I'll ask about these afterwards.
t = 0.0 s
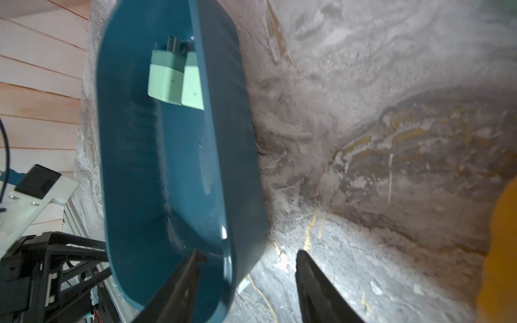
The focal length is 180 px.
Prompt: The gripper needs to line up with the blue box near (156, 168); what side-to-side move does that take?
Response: 4.6 inches to the left

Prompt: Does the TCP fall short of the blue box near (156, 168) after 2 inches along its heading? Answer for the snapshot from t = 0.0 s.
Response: yes

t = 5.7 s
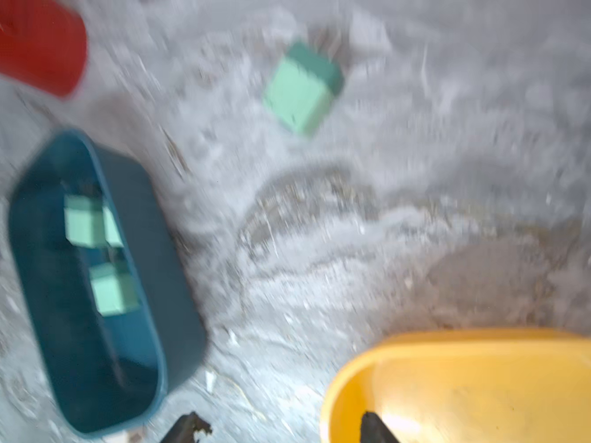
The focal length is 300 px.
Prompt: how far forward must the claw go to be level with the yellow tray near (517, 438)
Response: about 2.3 inches

